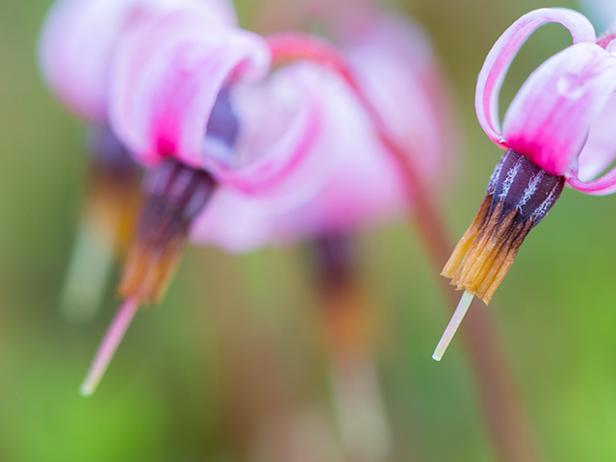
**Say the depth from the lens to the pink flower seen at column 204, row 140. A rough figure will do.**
2 in, roughly.

